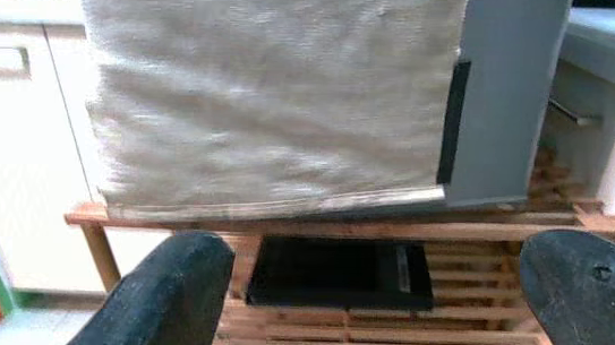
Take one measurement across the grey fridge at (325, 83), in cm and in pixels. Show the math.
True size ≈ 38.6 cm
Edge pixels: (96, 83), (549, 83)
Apparent size = 549 − 96 = 453 px
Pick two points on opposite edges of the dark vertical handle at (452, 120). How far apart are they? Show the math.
True size ≈ 11.2 cm
Edge pixels: (442, 183), (462, 61)
Apparent size = √((462 − 442)² + (183 − 61)²) = 124 px
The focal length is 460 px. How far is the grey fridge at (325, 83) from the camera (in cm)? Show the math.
Depth = focal length × true size / apparent size = 460 × 38.6 / 453 = 39.2 cm
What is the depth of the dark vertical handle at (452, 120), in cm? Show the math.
Depth = focal length × true size / apparent size = 460 × 11.2 / 124 = 41.5 cm
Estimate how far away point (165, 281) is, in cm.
7.3
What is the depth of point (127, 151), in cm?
40.0
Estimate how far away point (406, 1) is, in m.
0.353
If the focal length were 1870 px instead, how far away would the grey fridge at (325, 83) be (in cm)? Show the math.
Depth = focal length × true size / apparent size = 1870 × 38.6 / 453 = 159.3 cm
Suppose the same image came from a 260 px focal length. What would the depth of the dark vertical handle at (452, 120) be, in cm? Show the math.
Depth = focal length × true size / apparent size = 260 × 11.2 / 124 = 23.5 cm
